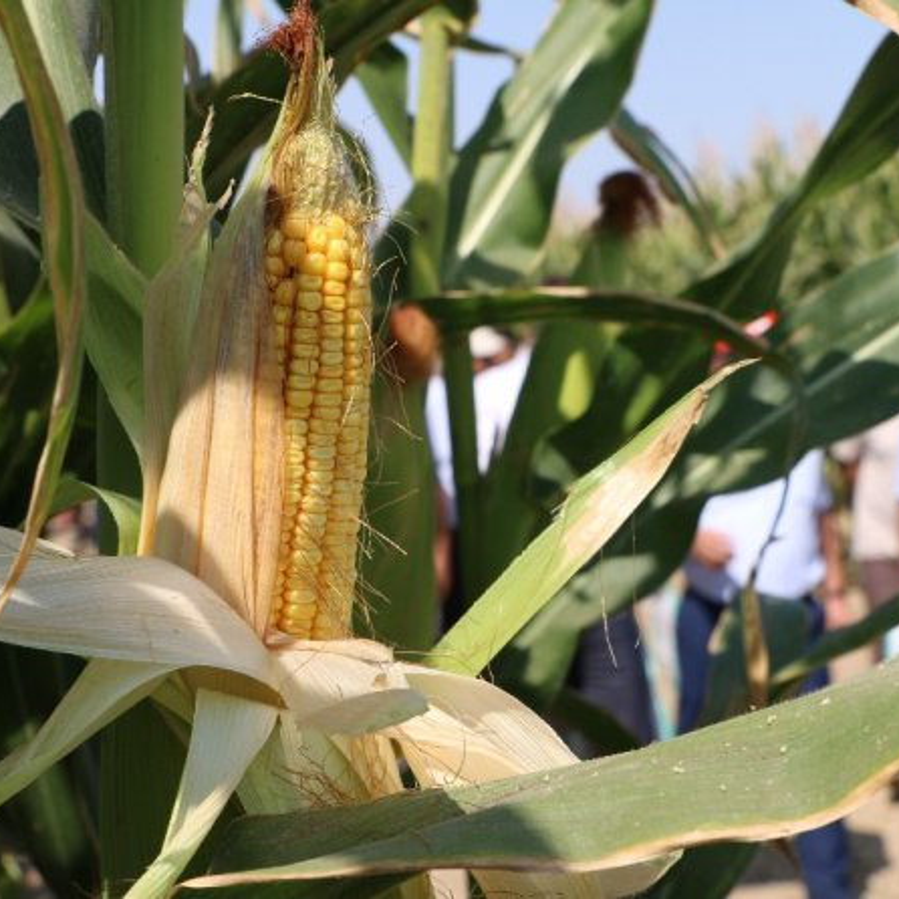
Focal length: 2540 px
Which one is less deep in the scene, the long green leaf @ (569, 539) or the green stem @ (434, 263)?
long green leaf
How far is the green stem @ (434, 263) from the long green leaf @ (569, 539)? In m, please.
0.33
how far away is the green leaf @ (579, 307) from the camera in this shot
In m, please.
1.23
